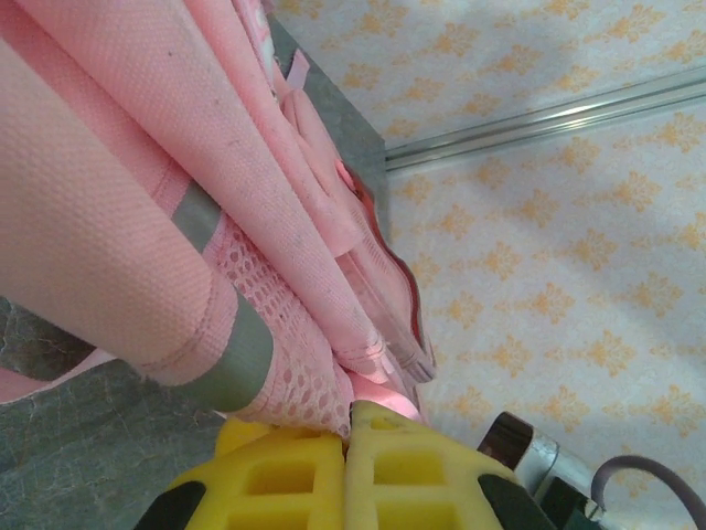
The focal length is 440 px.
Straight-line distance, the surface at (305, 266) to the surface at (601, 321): sixty centimetres.
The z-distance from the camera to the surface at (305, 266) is eight centimetres.
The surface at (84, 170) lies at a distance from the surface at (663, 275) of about sixty-six centimetres.
